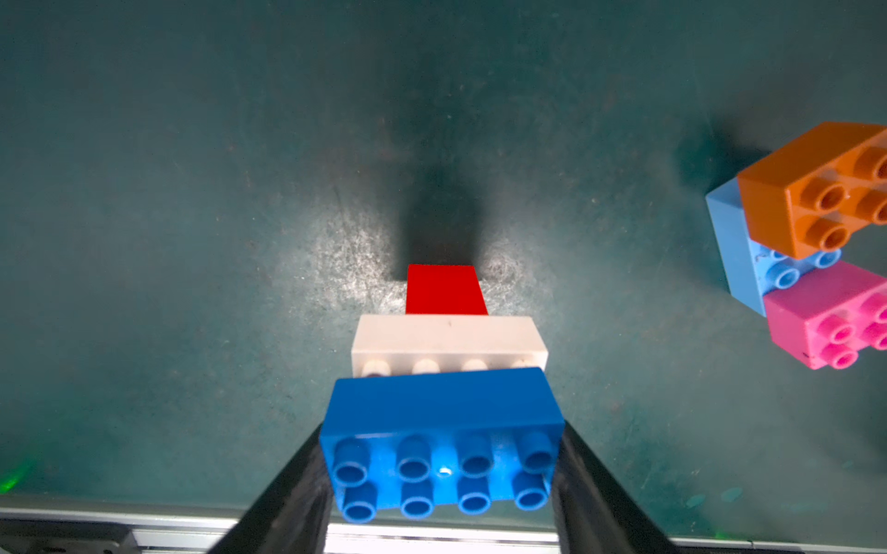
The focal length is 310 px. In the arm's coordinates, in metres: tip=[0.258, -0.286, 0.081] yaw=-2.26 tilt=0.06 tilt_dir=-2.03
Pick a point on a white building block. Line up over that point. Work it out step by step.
White building block: pixel (446, 340)
Going straight down, the gripper lands at: (440, 446)
Gap right in the picture ≈ 0.003 m
Gap up in the picture ≈ 0.023 m
Picture right, in the arm's axes = (cos(yaw), sin(yaw)) = (cos(-2.26), sin(-2.26)) = (-0.636, -0.772)
Picture up, in the arm's axes = (-sin(yaw), cos(yaw)) = (0.772, -0.636)
Move = gap right · picture right + gap up · picture up = 0.003 · (-0.636, -0.772) + 0.023 · (0.772, -0.636) = (0.016, -0.017) m
Goal = tip + move = (0.258, -0.286) + (0.016, -0.017) = (0.274, -0.303) m
Distance to move = √(0.016² + (-0.017)²) = 0.023 m
Already lined up (within 0.02 m)? 0.023 ≥ 0.02, so no
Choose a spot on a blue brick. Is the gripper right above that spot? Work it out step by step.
Blue brick: pixel (441, 407)
Going straight down, the gripper lands at: (440, 446)
Gap right in the picture ≈ 0.000 m
Gap up in the picture ≈ 0.022 m
Picture right, in the arm's axes = (cos(yaw), sin(yaw)) = (cos(-2.26), sin(-2.26)) = (-0.636, -0.772)
Picture up, in the arm's axes = (-sin(yaw), cos(yaw)) = (0.772, -0.636)
Move = gap right · picture right + gap up · picture up = 0.000 · (-0.636, -0.772) + 0.022 · (0.772, -0.636) = (0.017, -0.014) m
Goal = tip + move = (0.258, -0.286) + (0.017, -0.014) = (0.275, -0.300) m
Distance to move = √(0.017² + (-0.014)²) = 0.022 m
Lined up (within 0.02 m)? 0.022 ≥ 0.02, so no
